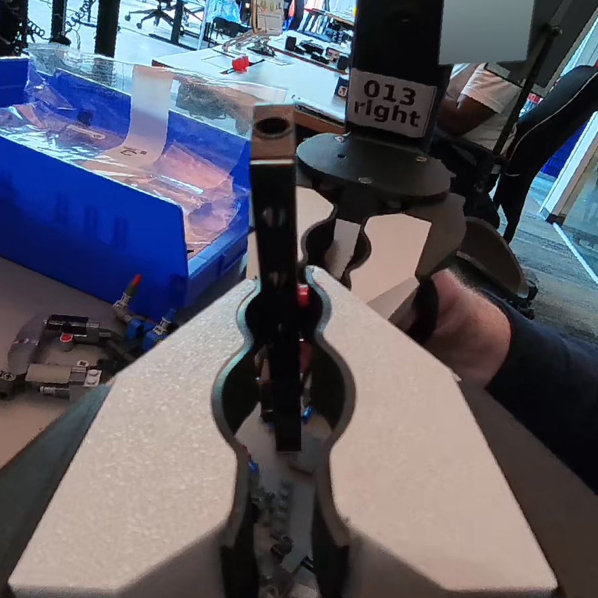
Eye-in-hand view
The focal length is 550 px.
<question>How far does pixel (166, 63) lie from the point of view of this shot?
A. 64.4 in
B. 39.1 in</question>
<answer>A.</answer>
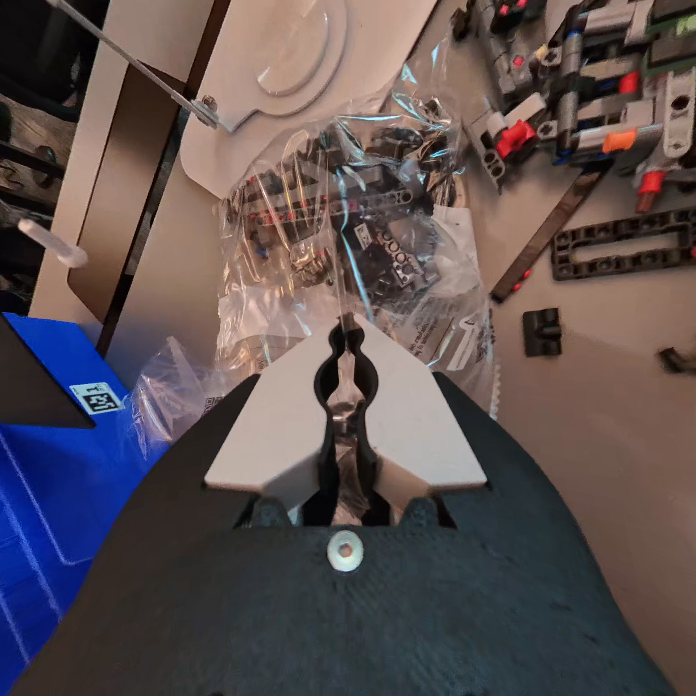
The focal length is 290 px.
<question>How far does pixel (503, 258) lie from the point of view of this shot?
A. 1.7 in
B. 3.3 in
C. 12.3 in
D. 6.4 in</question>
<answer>D.</answer>
